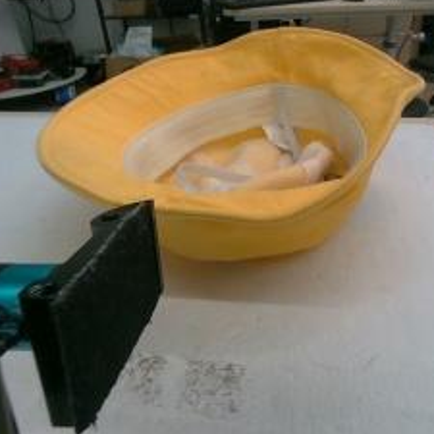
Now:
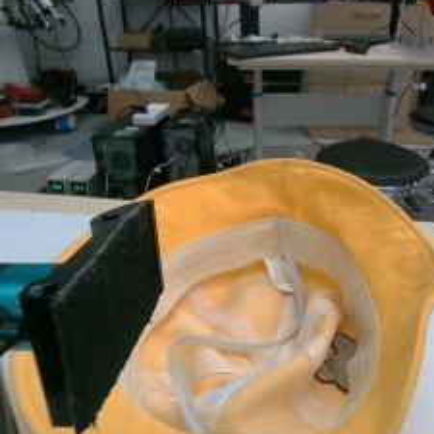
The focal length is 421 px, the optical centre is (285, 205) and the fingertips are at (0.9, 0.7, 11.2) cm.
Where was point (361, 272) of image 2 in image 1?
[350, 109]
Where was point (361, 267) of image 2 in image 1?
[350, 105]
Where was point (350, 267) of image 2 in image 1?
[340, 110]
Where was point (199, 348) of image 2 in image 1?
[204, 177]
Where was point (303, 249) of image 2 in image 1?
[298, 112]
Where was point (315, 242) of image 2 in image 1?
[308, 101]
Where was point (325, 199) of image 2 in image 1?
[316, 59]
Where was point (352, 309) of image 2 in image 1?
[343, 147]
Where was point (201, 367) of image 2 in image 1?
[206, 188]
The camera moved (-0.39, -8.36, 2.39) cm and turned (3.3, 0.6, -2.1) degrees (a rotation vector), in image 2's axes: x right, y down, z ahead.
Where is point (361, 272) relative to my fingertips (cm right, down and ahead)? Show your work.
Same point in image 1: (350, 109)
Lens distortion: small
With the camera's turn undone = (350, 109) rotated by (-3.3, -0.6, 2.1) degrees = (348, 137)
Disparity in y = 137 - 272 = -135 px
Pixels from centre = 137 - 205 = -68 px
Depth = (focal length × move down - pixels from centre × move ahead) / disparity = (421 × (-8.36) - (-68) × 2.39) / (-135) = (-3519.56 - (-162.52)) / (-135) = -3357.04 / (-135) = 24.9 cm
Right of the camera = (x - centre x) × depth / focal length = (361 - 285) × 24.9 / 421 = 4.5 cm
Down from the camera = (y - centre y) × depth / focal length = (272 - 205) × 24.9 / 421 = 4.0 cm
From the fingertips = (right, down, depth) - fingertips = (4.5, 4.0, 24.9) - (0.9, 0.7, 11.2) = (3.6, 3.3, 13.7) cm
Would the fingertips close on that exact spot? no
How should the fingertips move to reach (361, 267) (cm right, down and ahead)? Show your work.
Same point in image 1: (350, 105)
Lens distortion: small
With the camera's turn undone = (350, 105) rotated by (-3.3, -0.6, 2.1) degrees = (348, 133)
Disparity in y = 133 - 267 = -134 px
Pixels from centre = 133 - 205 = -72 px
Depth = (focal length × move down - pixels from centre × move ahead) / disparity = (421 × (-8.36) - (-72) × 2.39) / (-134) = (-3519.56 - (-172.08)) / (-134) = -3347.48 / (-134) = 25.0 cm
Right of the camera = (x - centre x) × depth / focal length = (361 - 285) × 25.0 / 421 = 4.5 cm
Down from the camera = (y - centre y) × depth / focal length = (267 - 205) × 25.0 / 421 = 3.7 cm
From the fingertips = (right, down, depth) - fingertips = (4.5, 3.7, 25.0) - (0.9, 0.7, 11.2) = (3.6, 3.0, 13.8) cm
Would the fingertips close on that exact spot? no
